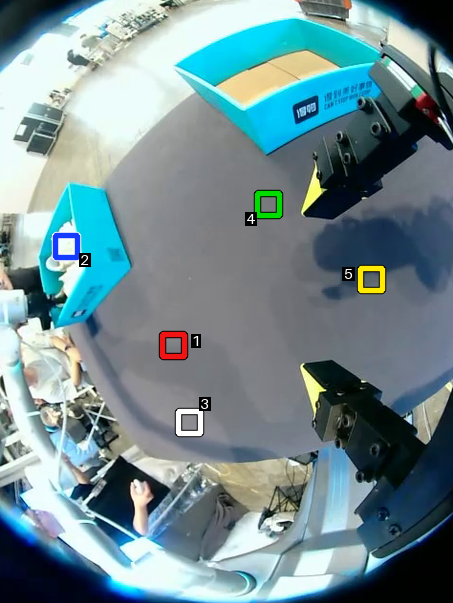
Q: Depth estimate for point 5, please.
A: 27.7 cm
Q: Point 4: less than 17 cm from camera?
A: No
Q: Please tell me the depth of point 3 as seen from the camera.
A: 50.2 cm
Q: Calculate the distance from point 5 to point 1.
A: 44.0 cm
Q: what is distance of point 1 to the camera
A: 46.1 cm
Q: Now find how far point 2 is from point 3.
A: 63.7 cm
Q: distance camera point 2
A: 45.0 cm
